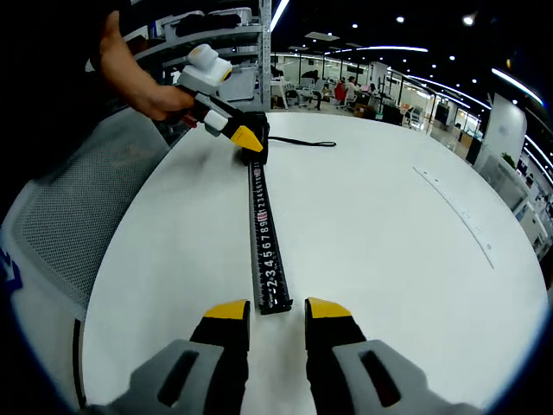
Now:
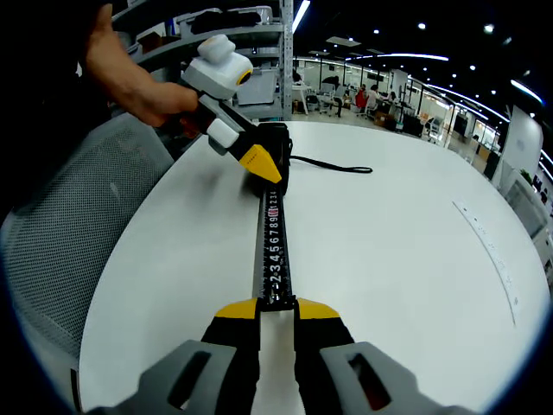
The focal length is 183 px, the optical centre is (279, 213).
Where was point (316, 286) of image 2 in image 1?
[291, 214]
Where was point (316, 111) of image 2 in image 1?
[296, 106]
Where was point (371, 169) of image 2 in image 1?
[335, 143]
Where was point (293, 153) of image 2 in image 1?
[270, 134]
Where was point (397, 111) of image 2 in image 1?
[377, 102]
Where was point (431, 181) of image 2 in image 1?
[394, 153]
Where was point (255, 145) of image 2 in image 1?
[241, 126]
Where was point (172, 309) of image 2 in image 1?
[182, 240]
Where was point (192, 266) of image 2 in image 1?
[197, 211]
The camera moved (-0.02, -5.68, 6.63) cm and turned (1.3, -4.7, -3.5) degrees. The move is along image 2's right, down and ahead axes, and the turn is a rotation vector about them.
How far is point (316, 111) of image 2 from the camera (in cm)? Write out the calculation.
Match in image 1: (296, 106)
Lens distortion: too large to triangulate
Estimated depth ≈ 415.7 cm
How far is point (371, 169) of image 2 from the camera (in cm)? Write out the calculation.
Match in image 1: (335, 143)
Lens distortion: too large to triangulate
Estimated depth ≈ 30.0 cm
